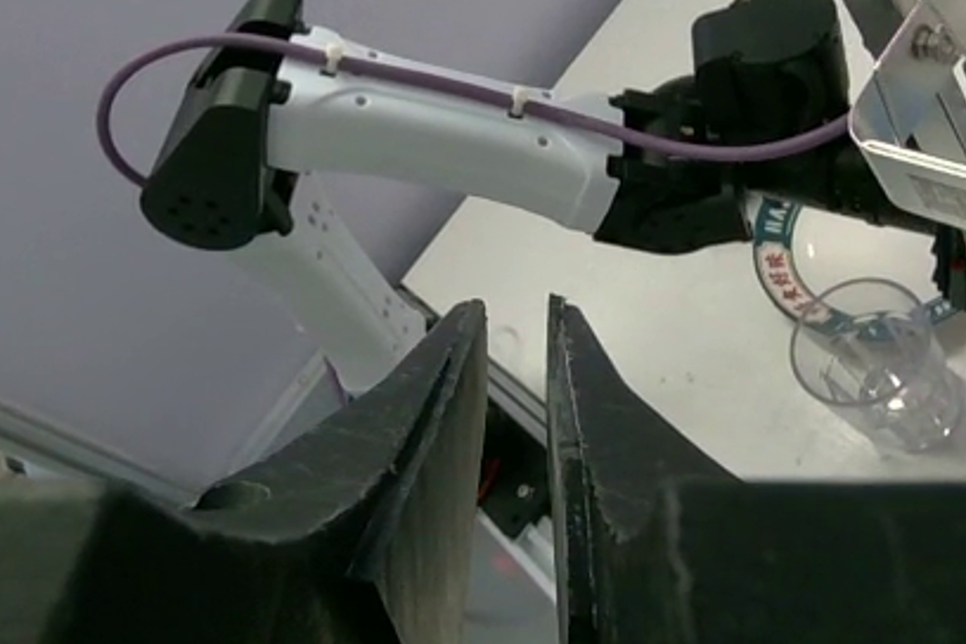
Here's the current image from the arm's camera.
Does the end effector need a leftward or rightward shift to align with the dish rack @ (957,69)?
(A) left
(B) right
(B)
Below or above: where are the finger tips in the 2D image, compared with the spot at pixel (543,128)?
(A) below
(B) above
(A)
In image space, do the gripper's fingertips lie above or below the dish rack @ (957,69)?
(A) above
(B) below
(B)
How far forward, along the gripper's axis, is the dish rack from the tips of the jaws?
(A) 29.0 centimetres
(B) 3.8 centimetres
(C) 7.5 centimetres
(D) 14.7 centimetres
(D)
